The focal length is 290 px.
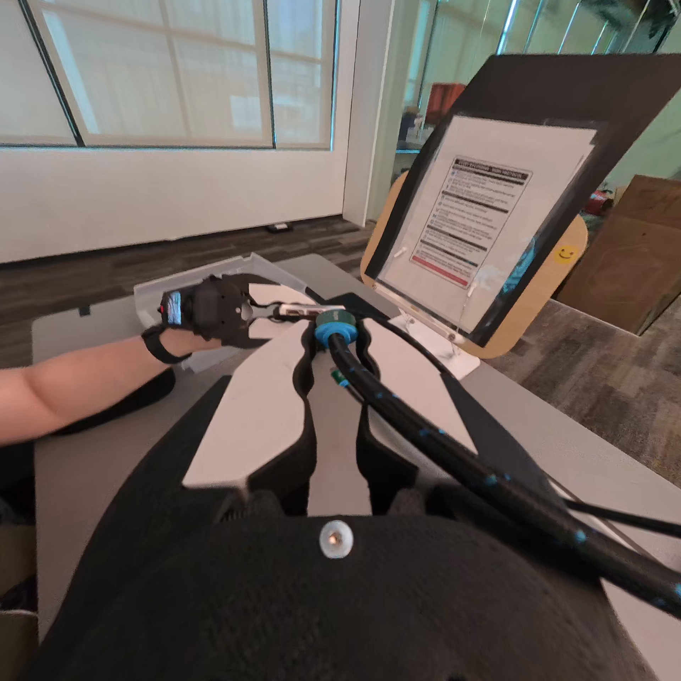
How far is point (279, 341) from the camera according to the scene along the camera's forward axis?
11.0 cm

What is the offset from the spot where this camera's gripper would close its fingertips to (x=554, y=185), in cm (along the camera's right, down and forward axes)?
(28.2, -19.6, 23.0)

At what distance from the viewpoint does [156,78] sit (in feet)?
6.94

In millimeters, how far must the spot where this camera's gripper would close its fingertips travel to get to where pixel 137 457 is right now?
439

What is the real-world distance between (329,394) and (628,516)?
0.45 m

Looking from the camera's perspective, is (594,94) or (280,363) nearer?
(280,363)

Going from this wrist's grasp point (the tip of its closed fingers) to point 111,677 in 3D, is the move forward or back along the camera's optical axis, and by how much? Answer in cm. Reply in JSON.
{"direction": "back", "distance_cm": 10.8}

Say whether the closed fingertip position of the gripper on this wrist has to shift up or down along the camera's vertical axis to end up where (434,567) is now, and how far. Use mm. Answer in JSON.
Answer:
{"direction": "down", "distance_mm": 44}

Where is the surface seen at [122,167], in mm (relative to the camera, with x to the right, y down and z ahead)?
(-1686, -1337, 2214)

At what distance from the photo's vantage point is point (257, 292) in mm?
361

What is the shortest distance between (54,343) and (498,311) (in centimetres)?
83.1

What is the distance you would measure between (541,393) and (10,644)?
193.8 cm

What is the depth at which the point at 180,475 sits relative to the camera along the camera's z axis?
6.5 centimetres

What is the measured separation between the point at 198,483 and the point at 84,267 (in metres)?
2.98

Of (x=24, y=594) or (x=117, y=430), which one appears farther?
(x=117, y=430)

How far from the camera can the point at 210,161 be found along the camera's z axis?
8.399 feet

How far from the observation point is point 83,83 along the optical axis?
75.34 inches

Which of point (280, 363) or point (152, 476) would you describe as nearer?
point (152, 476)

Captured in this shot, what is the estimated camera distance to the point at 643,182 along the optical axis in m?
1.83

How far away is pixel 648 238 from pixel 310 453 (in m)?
2.83

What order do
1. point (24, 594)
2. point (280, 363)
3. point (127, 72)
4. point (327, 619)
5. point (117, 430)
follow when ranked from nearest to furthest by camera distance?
point (327, 619) < point (280, 363) < point (24, 594) < point (117, 430) < point (127, 72)

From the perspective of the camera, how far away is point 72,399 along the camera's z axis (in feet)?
1.30

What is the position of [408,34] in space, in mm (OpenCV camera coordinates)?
(643, -2916, 2720)

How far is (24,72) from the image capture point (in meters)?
1.75

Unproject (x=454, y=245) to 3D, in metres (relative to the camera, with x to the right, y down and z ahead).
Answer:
(0.190, -0.159, 0.478)

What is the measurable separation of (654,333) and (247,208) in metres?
3.69

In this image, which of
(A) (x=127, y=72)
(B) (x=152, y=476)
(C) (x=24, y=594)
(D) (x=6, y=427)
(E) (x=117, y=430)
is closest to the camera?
(B) (x=152, y=476)
